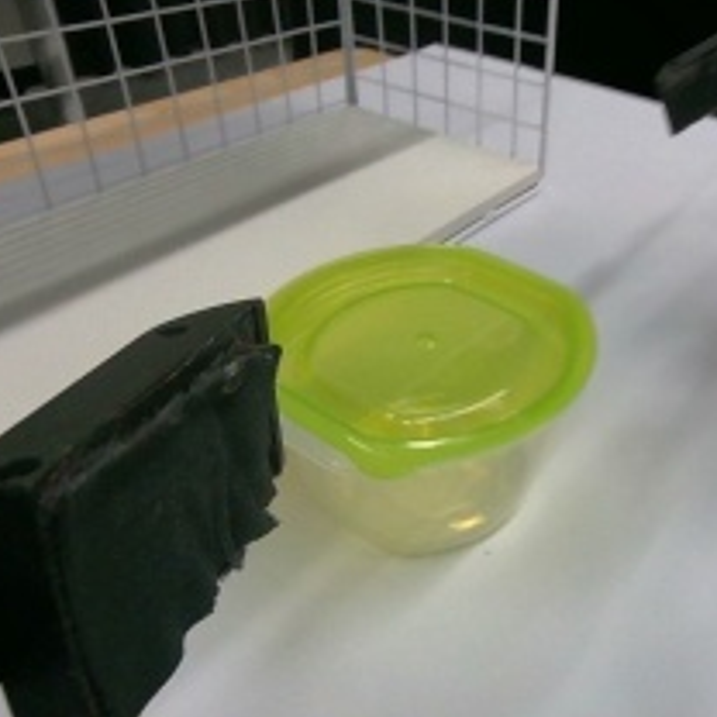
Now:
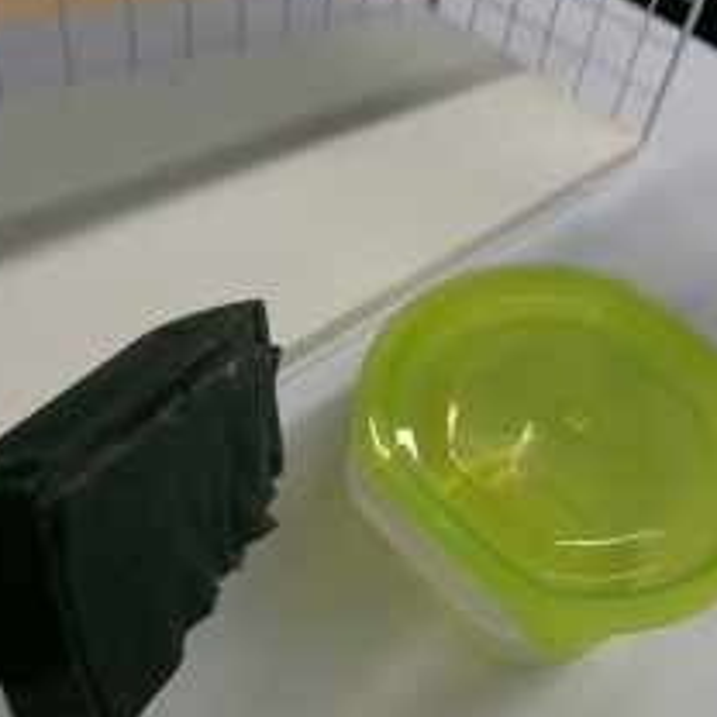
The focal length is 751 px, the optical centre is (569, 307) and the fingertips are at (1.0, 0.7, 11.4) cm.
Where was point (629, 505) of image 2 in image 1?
[482, 387]
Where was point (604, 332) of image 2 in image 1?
[458, 287]
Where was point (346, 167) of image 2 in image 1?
[275, 228]
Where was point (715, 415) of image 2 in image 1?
[548, 323]
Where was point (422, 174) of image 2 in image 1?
[340, 222]
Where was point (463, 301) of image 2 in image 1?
[335, 277]
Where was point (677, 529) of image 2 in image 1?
[518, 386]
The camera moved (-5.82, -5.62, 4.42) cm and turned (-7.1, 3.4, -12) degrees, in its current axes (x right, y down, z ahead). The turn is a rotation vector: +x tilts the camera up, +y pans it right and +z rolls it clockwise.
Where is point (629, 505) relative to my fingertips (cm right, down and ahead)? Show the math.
Same point in image 1: (482, 387)
Lens distortion: small
Corrected for the turn = (482, 387) rotated by (7.1, -3.4, 12) degrees = (432, 270)
Disparity in y = 270 - 505 = -235 px
Pixels from centre = 270 - 307 = -37 px
Depth = (focal length · move down - pixels from centre · move ahead) / disparity = (751 · (-5.62) - (-37) · 4.42) / (-235) = (-4220.62 - (-163.54)) / (-235) = -4057.08 / (-235) = 17.3 cm
Right of the camera = (x - centre x) · depth / focal length = (629 - 569) · 17.3 / 751 = 1.4 cm
Down from the camera = (y - centre y) · depth / focal length = (505 - 307) · 17.3 / 751 = 4.6 cm
From the fingertips = (right, down, depth) - fingertips = (1.4, 4.6, 17.3) - (1.0, 0.7, 11.4) = (0.4, 3.9, 5.9) cm
If I closed now, would that point be between the fingertips? no
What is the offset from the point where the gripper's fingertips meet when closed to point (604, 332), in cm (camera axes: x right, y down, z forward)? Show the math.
Same point in image 1: (458, 287)
Lens distortion: small
Corrected for the turn = (458, 287) rotated by (7.1, -3.4, 12) degrees = (427, 165)
Disparity in x = 427 - 604 = -177 px
Pixels from centre = 427 - 569 = -142 px
Depth = (focal length · move right - pixels from centre · move ahead) / disparity = (751 · (-5.82) - (-142) · 4.42) / (-177) = (-4370.82 - (-627.64)) / (-177) = -3743.18 / (-177) = 21.1 cm
Right of the camera = (x - centre x) · depth / focal length = (604 - 569) · 21.1 / 751 = 1.0 cm
Down from the camera = (y - centre y) · depth / focal length = (332 - 307) · 21.1 / 751 = 0.7 cm
From the fingertips = (right, down, depth) - fingertips = (1.0, 0.7, 21.1) - (1.0, 0.7, 11.4) = (0.0, 0.0, 9.7) cm
If I closed now, would that point be between the fingertips? no
